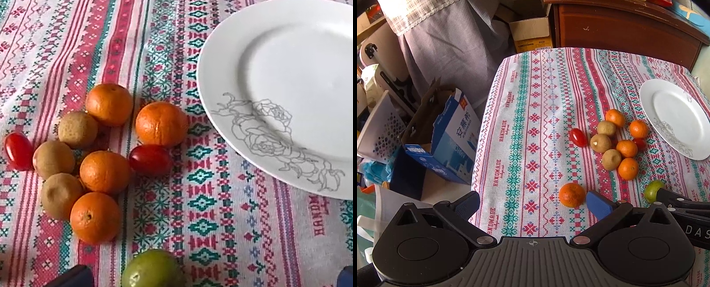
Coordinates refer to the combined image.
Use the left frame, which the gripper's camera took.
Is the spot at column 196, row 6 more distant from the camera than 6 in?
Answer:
yes
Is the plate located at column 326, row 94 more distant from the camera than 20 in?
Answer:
no
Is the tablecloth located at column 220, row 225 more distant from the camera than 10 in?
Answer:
no
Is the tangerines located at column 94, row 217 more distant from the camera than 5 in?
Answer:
yes
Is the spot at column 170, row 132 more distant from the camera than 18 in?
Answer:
no
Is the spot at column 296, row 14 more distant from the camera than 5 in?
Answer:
yes
